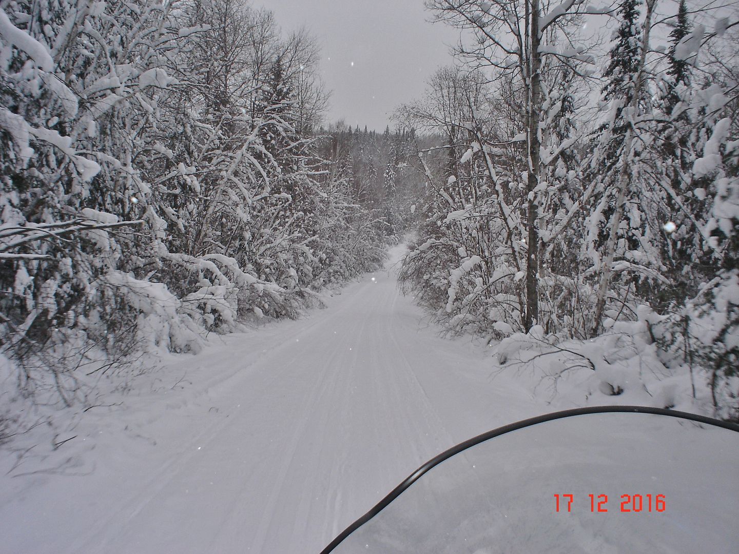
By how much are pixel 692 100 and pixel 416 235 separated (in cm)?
1681

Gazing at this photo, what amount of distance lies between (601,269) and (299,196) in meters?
11.0

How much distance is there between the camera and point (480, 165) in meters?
9.35

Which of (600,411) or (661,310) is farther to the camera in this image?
(661,310)

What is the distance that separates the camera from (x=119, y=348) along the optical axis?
15.5ft

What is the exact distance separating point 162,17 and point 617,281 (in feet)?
30.7

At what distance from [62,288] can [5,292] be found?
3.43ft

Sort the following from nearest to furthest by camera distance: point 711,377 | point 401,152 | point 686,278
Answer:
point 711,377
point 686,278
point 401,152

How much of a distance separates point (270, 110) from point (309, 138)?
7.35 ft

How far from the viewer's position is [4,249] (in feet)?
10.1

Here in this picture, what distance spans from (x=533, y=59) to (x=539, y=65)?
0.46ft

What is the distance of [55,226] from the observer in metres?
3.13

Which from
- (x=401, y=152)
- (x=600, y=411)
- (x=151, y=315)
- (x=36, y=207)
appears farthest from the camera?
(x=401, y=152)

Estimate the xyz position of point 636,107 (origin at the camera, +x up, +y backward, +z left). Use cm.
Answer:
(236, -436, -372)

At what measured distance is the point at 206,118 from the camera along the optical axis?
773cm

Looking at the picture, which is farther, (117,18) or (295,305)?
(295,305)

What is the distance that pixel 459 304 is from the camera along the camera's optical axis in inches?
340

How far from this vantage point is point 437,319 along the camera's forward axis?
33.3 feet

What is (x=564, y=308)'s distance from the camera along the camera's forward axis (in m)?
5.86

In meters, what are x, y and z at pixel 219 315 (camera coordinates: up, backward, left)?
(-1.01, -8.29, 3.98)

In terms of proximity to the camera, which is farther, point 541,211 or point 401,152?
point 401,152

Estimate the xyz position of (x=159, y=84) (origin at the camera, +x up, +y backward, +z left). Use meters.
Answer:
(3.01, -4.88, 3.27)

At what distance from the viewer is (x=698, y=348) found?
237 cm
